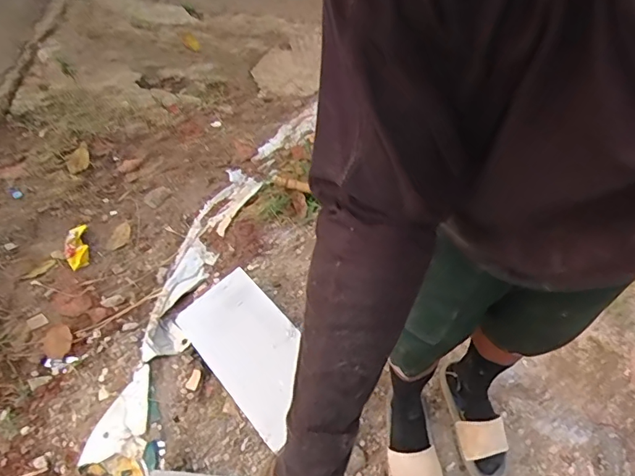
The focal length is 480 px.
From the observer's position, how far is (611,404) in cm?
121.5

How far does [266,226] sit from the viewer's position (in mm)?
1472

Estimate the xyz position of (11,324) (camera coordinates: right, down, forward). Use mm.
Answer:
(-832, 235, 1321)

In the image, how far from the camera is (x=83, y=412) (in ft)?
3.620

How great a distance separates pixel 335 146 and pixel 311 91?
1.894m

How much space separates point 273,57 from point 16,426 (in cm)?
172.2

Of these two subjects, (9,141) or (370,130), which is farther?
(9,141)

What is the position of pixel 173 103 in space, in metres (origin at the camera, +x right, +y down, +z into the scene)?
(-0.580, -0.544, 1.957)

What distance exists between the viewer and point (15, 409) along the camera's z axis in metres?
1.156

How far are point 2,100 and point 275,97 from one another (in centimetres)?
101.5

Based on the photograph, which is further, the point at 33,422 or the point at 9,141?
the point at 9,141

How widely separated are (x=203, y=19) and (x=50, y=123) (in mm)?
974

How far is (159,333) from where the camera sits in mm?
1235

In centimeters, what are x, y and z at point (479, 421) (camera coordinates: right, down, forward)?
(34.8, 39.6, 104.6)

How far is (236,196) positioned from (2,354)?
0.788 meters

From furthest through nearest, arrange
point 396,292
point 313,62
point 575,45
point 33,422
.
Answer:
point 313,62
point 33,422
point 396,292
point 575,45

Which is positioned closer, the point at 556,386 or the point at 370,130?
the point at 370,130

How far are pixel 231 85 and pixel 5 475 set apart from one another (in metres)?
1.563

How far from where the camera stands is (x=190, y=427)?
1.087 m

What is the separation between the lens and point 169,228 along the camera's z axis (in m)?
1.542

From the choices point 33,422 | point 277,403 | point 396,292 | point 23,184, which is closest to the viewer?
point 396,292

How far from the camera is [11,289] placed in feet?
4.570

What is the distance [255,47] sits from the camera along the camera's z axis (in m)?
2.232
